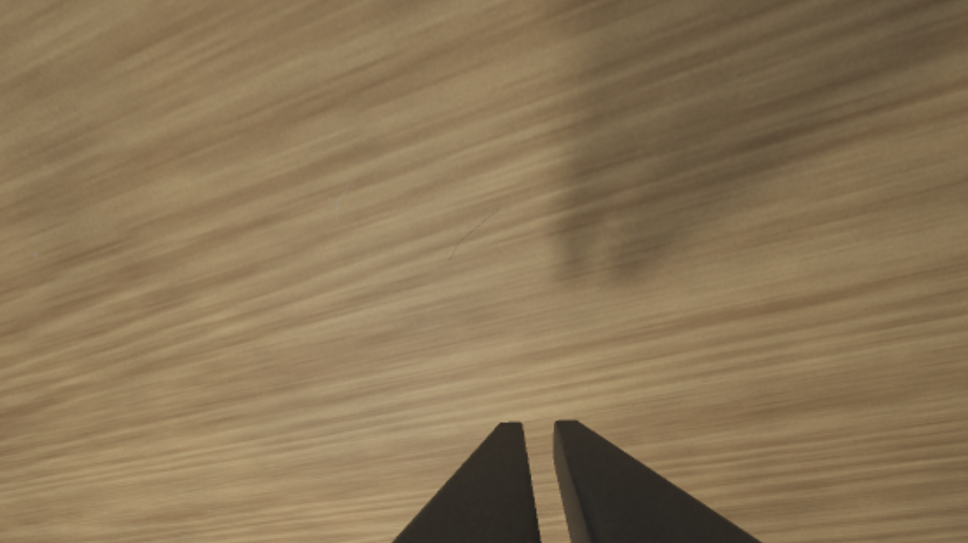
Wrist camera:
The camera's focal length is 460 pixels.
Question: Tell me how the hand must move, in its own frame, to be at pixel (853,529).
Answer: 13.4 cm to the right, 7.4 cm down and 5.3 cm forward.

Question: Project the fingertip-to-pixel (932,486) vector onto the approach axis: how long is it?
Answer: Looks like 4.1 cm.

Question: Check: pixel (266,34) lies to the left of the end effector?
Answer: yep

